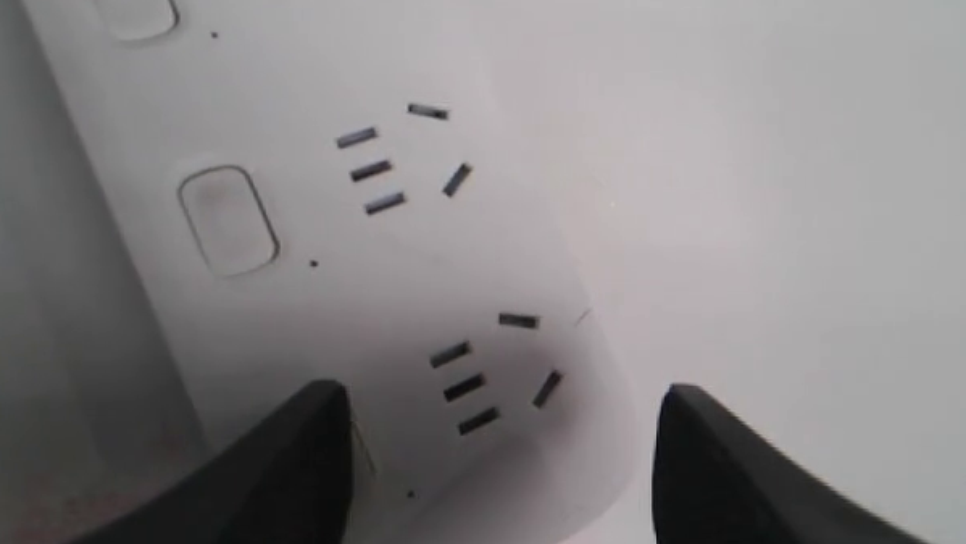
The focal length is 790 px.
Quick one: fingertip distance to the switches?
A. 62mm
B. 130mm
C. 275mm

A.

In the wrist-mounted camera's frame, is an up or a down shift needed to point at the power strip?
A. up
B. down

A.

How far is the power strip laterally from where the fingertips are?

Left: 6mm

